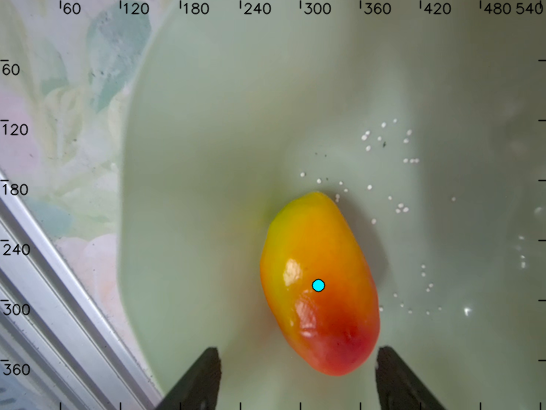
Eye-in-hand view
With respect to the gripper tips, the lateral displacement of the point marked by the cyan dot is one centimetre to the right.
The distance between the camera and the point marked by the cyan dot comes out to ten centimetres.
